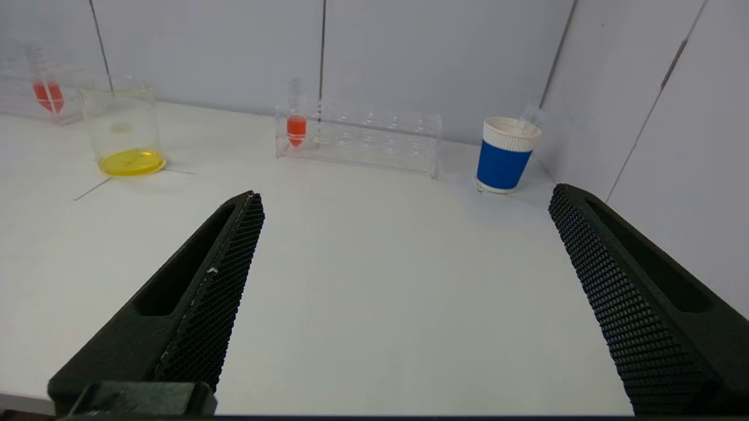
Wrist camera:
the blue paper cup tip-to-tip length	11.1 cm
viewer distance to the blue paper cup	49.6 cm
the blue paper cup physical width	6.3 cm
